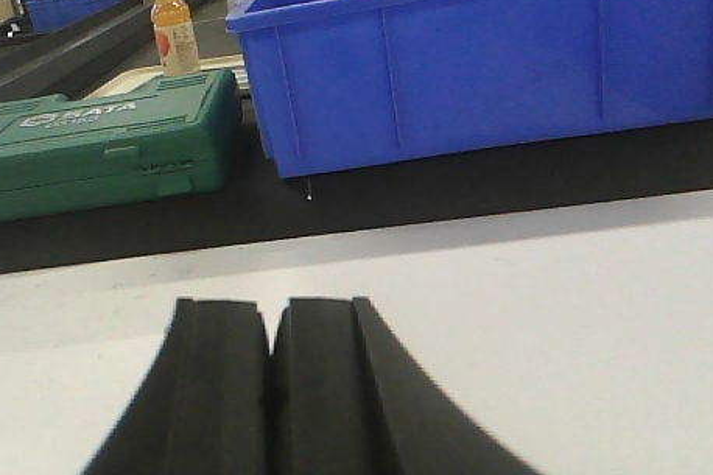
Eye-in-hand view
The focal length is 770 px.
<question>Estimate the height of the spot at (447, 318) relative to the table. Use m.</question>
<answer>0.000</answer>
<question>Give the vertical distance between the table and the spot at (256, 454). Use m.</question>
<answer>0.254</answer>
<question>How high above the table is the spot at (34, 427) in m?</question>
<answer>0.000</answer>
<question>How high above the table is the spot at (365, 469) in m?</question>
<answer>0.251</answer>
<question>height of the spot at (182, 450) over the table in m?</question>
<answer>0.257</answer>
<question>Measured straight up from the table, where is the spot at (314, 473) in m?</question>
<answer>0.253</answer>
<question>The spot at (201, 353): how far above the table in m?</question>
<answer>0.257</answer>
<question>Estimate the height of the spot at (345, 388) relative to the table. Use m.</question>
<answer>0.252</answer>
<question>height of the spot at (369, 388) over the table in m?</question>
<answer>0.252</answer>
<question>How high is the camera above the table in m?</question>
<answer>0.312</answer>
